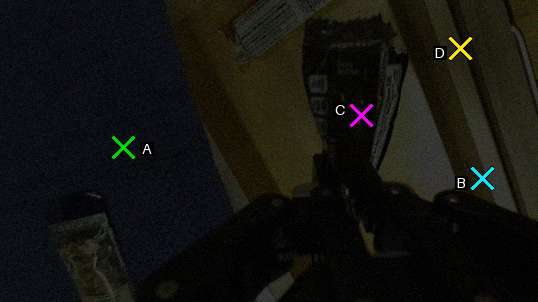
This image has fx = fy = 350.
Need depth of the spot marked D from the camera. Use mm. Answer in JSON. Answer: {"answer_mm": 205}
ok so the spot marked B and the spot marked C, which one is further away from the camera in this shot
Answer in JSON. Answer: {"answer": "spot marked B"}
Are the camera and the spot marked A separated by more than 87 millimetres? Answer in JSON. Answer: {"answer": true}
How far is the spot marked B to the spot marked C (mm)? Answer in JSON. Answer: {"answer_mm": 175}
